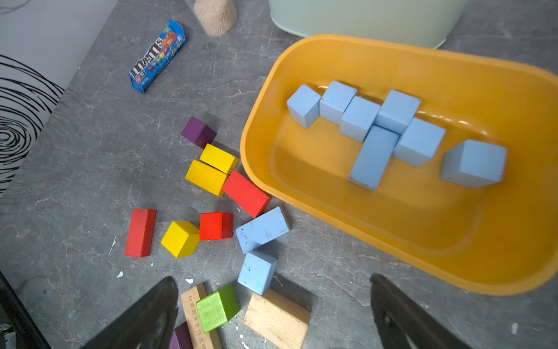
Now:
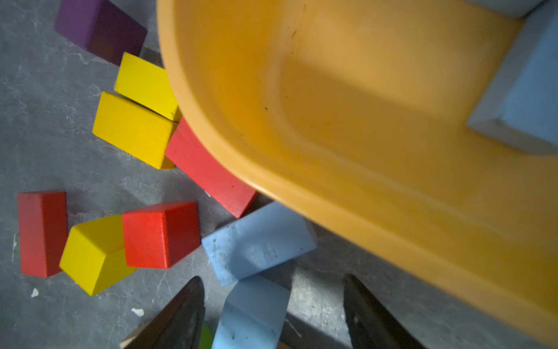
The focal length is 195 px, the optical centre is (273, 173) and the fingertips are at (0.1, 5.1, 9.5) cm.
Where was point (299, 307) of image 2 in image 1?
[281, 269]
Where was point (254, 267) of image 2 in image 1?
[260, 242]
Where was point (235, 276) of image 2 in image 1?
[251, 247]
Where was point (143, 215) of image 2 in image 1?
[211, 214]
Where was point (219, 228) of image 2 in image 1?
[244, 224]
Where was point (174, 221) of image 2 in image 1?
[225, 219]
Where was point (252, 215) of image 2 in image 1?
[260, 216]
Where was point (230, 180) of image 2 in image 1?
[252, 199]
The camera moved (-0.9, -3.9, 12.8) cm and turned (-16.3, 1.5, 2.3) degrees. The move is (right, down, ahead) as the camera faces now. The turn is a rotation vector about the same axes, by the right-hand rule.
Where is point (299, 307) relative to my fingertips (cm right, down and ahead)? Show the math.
In image 1: (281, 269)
Lens distortion: small
Corrected for the turn = (281, 269) rotated by (16.3, -1.5, -2.3) degrees = (278, 207)
Parallax in y = 207 - 307 = -100 px
Pixels from centre = 207 - 173 = 34 px
Depth = (focal length · move down - pixels from centre · move ahead) / parallax = (195 · (-3.9) - 34 · 12.8) / (-100) = (-760.5 - 435.2) / (-100) = -1195.7 / (-100) = 12.0 cm
Right of the camera ≈ 1.6 cm
Down from the camera ≈ 7.7 cm
From the fingertips = (right, down, depth) - fingertips = (1.6, 7.7, 12.0) - (0.1, 5.1, 9.5) = (1.5, 2.6, 2.5) cm
Would the fingertips close on that exact spot? no
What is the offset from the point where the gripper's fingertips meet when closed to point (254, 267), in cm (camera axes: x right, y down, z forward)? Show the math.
In image 1: (260, 242)
Lens distortion: small
Corrected for the turn = (260, 242) rotated by (16.3, -1.5, -2.3) degrees = (257, 184)
Parallax in y = 184 - 267 = -83 px
Pixels from centre = 184 - 173 = 11 px
Depth = (focal length · move down - pixels from centre · move ahead) / parallax = (195 · (-3.9) - 11 · 12.8) / (-83) = (-760.5 - 140.8) / (-83) = -901.3 / (-83) = 10.9 cm
Right of the camera ≈ -1.0 cm
Down from the camera ≈ 4.9 cm
From the fingertips = (right, down, depth) - fingertips = (-1.0, 4.9, 10.9) - (0.1, 5.1, 9.5) = (-1.1, -0.2, 1.4) cm
Would the fingertips close on that exact spot? maybe
